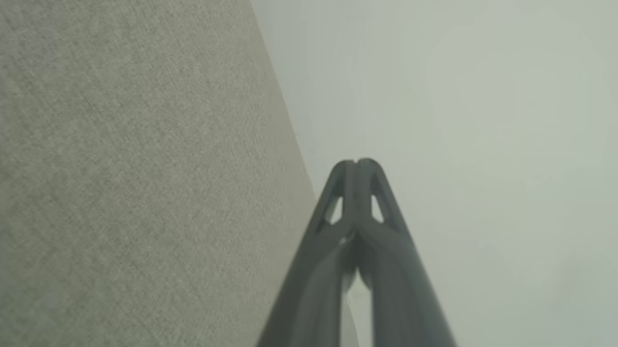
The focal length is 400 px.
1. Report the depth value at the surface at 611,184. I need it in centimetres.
65.7 cm.
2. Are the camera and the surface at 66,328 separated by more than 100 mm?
Yes.
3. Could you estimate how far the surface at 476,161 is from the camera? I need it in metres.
0.683 m.
